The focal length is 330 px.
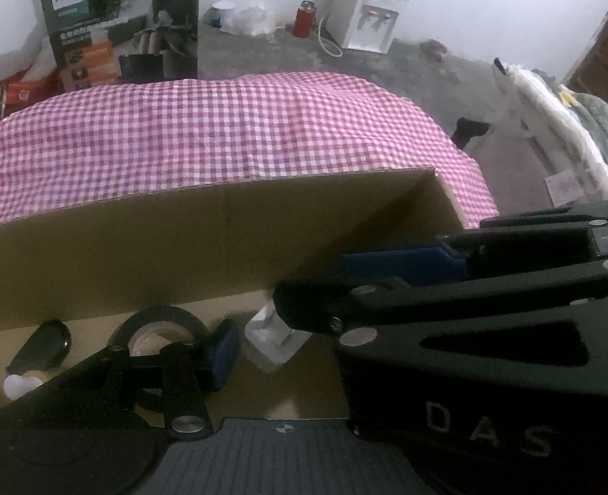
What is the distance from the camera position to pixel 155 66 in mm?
797

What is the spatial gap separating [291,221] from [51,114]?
256 mm

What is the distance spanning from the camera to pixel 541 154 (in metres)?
0.43

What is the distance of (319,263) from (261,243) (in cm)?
5.3

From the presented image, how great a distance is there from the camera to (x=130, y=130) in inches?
9.62

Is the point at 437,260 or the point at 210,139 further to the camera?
the point at 210,139

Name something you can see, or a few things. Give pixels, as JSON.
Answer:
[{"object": "white bottle cap", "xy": [22, 386]}]

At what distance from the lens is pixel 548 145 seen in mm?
411

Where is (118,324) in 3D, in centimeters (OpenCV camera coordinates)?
(-11.8, 5.0, 18.4)

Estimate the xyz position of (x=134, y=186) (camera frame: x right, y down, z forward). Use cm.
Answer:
(-13.3, -4.9, 23.4)

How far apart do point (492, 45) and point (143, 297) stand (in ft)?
7.67

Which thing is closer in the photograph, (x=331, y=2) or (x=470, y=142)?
(x=470, y=142)

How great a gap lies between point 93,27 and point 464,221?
0.96m

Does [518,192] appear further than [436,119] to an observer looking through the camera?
No

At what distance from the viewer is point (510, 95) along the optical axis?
17.91 inches

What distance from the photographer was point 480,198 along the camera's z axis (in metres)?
0.31

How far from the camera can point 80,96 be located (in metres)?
0.23

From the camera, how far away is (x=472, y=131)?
593mm
